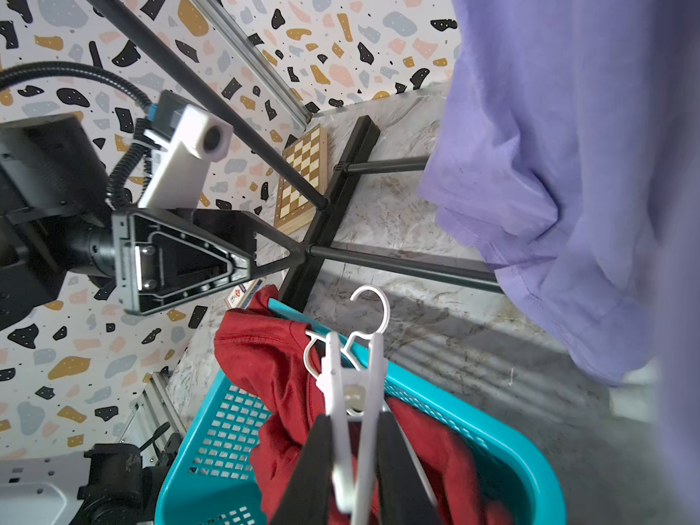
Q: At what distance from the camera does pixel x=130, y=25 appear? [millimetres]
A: It's roughly 302 millimetres from the lens.
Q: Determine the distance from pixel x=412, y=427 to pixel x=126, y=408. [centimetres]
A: Close to 73.9 centimetres.
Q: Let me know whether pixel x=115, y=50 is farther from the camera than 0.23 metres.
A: Yes
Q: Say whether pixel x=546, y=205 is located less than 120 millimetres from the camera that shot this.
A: No
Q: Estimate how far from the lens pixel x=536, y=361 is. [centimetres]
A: 27.4 centimetres, roughly.
